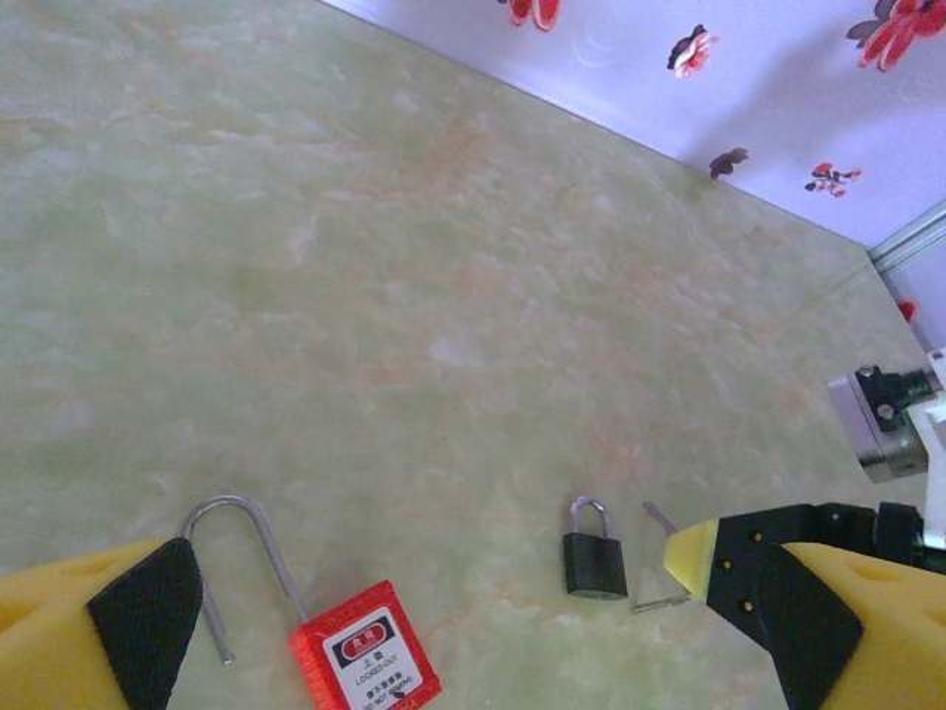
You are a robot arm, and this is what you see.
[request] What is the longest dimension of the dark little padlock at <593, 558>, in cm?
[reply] around 5 cm
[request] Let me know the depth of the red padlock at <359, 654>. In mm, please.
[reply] 205 mm from the camera.
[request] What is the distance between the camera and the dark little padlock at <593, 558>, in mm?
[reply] The dark little padlock at <593, 558> sits about 284 mm away.
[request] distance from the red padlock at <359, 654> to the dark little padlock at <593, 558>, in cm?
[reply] Straight line: 13 cm.
